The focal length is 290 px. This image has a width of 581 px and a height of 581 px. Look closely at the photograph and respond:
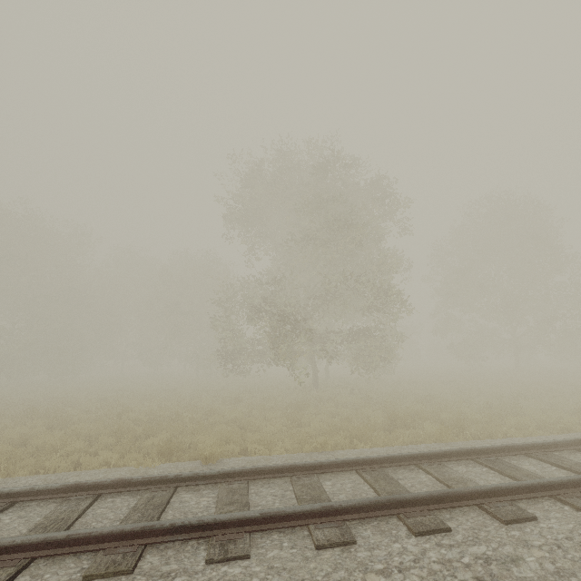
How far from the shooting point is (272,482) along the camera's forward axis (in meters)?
5.11

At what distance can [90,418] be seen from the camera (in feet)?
41.8

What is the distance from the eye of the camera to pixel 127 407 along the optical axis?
13.6 metres

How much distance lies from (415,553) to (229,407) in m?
12.4

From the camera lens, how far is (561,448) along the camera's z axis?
6.11 metres

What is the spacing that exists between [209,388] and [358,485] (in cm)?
1959

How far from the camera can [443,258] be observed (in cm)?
3102

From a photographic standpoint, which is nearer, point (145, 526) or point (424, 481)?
point (145, 526)

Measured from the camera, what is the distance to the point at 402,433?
8945 millimetres

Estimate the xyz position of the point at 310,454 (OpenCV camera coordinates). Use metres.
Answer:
(0.47, 3.91, 6.93)

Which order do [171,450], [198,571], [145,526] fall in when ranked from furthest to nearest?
[171,450] > [145,526] > [198,571]

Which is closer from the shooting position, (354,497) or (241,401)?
(354,497)

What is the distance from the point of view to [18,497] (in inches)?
183

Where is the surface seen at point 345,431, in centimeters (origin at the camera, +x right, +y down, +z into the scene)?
(168, 432, 888)

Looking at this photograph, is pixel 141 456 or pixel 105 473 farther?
pixel 141 456

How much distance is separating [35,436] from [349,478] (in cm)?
1072

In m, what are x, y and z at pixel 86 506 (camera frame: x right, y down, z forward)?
(-3.07, 3.25, 4.38)

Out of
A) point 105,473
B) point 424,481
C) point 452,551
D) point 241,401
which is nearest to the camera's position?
point 452,551

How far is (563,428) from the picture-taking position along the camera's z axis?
29.0ft

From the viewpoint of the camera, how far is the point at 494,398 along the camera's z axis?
13.6m
